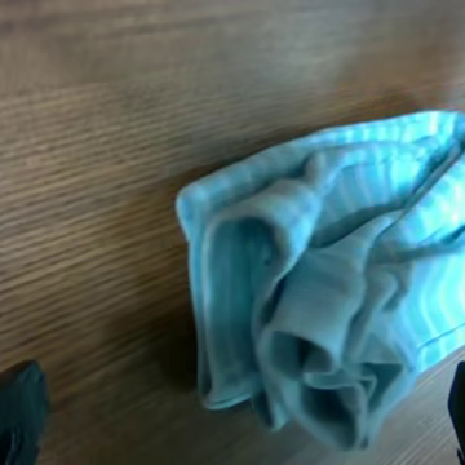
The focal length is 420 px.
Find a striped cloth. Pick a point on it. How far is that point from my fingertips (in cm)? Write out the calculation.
Where the fingertips would meet: at (247, 382), depth ≈ 9.5 cm
Striped cloth: at (358, 273), depth ≈ 14.2 cm
Forward = object depth − fingertip depth = 14.2 − 9.5 = 4.7 cm
Right of the fingertips ≈ 3.7 cm
Down from the fingertips ≈ -2.0 cm
Distance = √(forward² + right² + down²) = √(4.7² + 3.7² + (-2.0)²) = 6.3 cm
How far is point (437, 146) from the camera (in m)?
0.19
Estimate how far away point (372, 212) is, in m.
0.17
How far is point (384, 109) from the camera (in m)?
0.19
